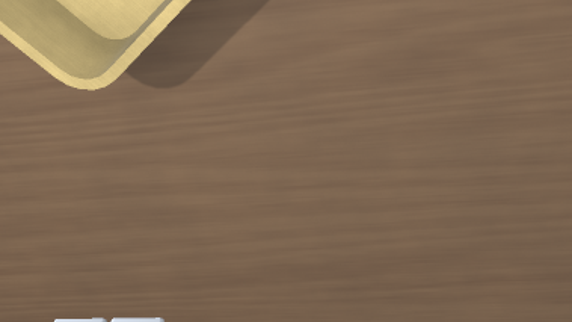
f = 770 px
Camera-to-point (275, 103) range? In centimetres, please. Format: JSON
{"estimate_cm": 51.8}
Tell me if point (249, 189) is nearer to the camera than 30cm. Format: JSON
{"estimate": false}
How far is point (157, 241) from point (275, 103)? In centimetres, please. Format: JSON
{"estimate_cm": 15.9}
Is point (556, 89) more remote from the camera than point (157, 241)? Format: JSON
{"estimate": false}
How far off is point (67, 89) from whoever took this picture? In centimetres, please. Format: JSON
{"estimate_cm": 53.4}
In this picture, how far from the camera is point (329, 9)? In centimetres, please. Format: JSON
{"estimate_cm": 47.6}
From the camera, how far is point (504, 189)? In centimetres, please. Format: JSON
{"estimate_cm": 53.2}
